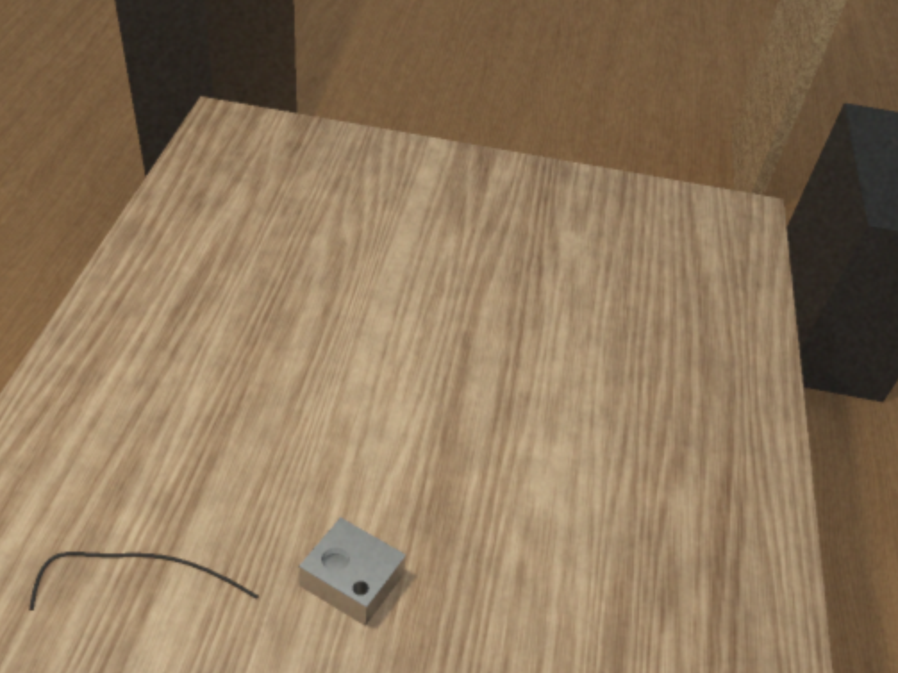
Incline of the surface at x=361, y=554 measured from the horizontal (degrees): 0
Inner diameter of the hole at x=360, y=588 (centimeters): 2
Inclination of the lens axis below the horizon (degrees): 44
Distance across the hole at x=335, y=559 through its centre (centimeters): 3
